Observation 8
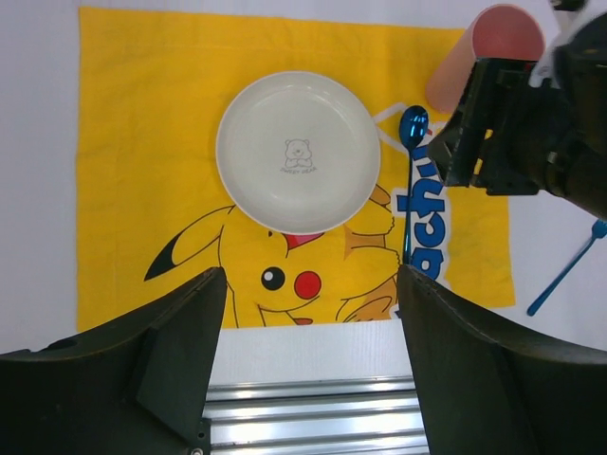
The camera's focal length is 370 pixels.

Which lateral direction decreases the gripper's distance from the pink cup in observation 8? right
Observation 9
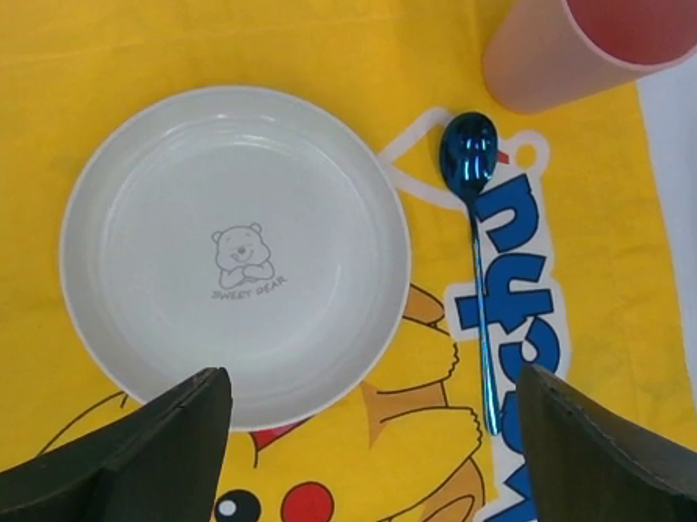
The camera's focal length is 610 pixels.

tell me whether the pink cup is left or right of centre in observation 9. right
